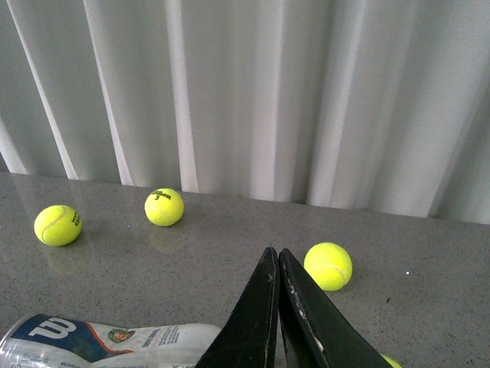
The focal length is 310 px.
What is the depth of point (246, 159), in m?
0.640
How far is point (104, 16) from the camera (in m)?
0.491
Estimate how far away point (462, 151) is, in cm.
57.8
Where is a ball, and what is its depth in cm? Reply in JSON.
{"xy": [58, 222], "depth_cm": 49.0}
